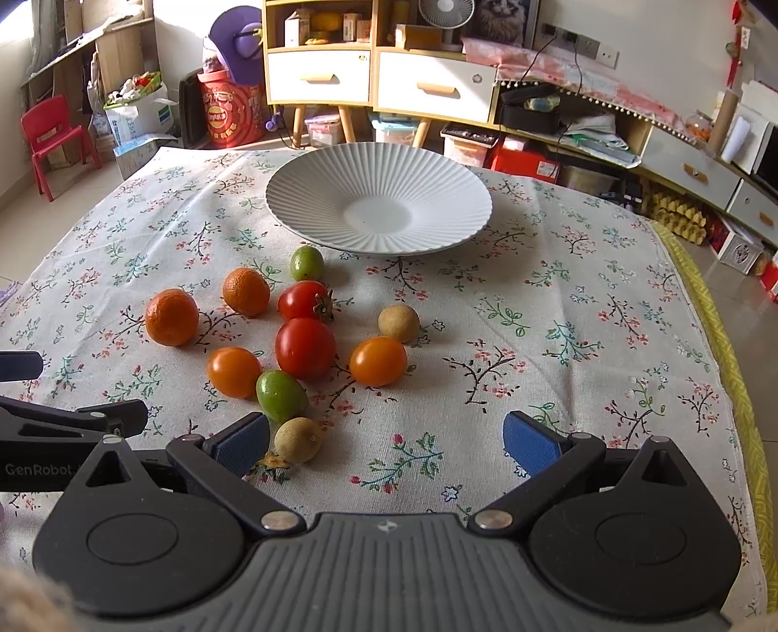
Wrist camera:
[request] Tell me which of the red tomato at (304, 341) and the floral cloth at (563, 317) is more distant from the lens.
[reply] The floral cloth.
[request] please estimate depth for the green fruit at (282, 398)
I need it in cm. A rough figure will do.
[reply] About 19 centimetres.
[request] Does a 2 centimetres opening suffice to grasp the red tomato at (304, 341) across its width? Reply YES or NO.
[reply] NO.
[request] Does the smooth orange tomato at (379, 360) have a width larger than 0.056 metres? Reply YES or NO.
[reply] NO.
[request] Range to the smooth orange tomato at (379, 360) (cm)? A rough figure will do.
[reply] About 20 centimetres.
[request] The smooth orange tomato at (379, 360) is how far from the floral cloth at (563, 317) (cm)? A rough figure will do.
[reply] About 15 centimetres.
